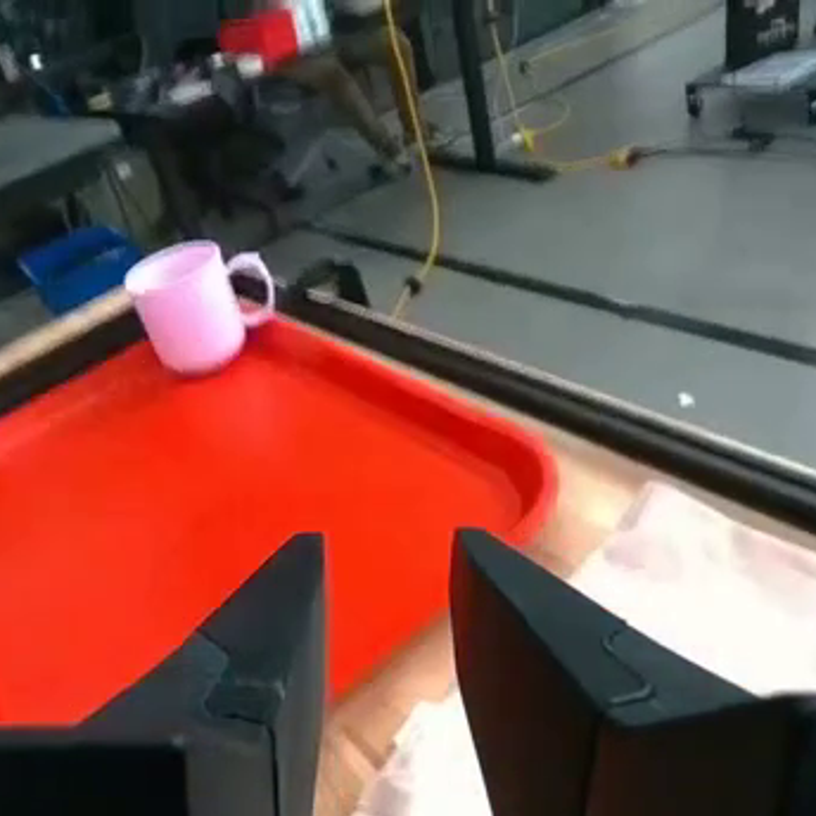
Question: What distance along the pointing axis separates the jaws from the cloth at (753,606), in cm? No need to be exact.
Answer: About 20 centimeters.

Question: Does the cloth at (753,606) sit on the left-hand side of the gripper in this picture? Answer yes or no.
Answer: no

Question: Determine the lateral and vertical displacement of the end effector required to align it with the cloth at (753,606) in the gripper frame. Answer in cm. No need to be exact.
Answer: 19 centimeters right, 14 centimeters down.

